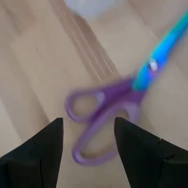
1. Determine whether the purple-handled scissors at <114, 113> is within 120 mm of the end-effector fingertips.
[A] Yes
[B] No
A
